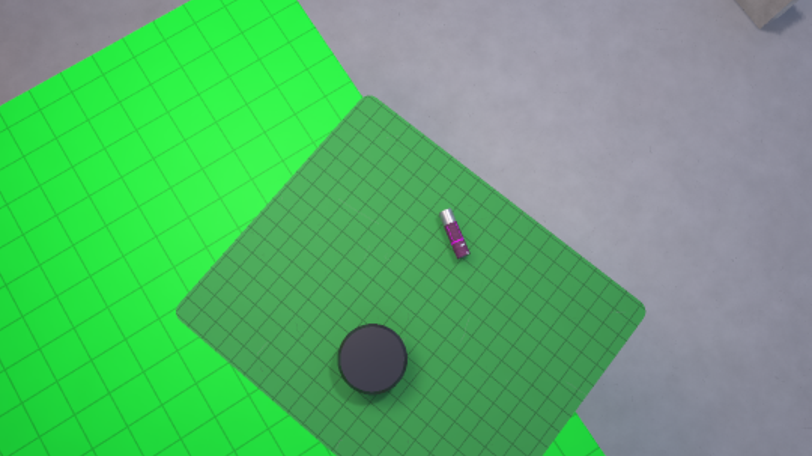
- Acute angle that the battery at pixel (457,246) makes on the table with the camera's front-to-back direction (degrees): 25
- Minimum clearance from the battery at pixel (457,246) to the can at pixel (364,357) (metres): 0.123
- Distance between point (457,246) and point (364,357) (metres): 0.183
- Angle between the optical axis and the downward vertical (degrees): 14
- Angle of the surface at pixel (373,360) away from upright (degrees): 90
